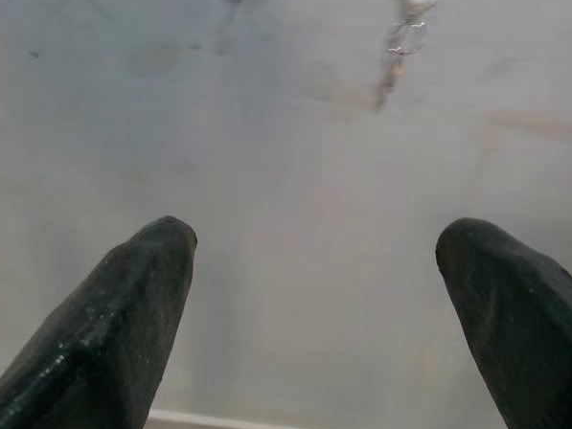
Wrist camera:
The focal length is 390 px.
- Please tell me the depth of the keys at [398, 55] as seen from the camera. Measure in centimeters.
- 55.5 cm
- Estimate depth: the point at [524, 372]. Measure in centimeters.
- 6.9 cm
- how far is it the point at [524, 372] to the keys at [398, 55]
Measure in centimeters.
- 56.3 cm
- Which sits further from the lens, the point at [281, 398] or the point at [480, 182]?
- the point at [281, 398]
- Estimate the true distance between the point at [461, 224] and the point at [480, 182]. Measure in centimeters.
- 60.0 cm
- Would you say the point at [373, 420] or the point at [510, 326] is farther from the camera?
- the point at [373, 420]
- Quick one: depth of the point at [461, 224] in centimeters?
- 9.6 cm
- depth of the point at [560, 341]
Measure in centimeters.
- 6.1 cm
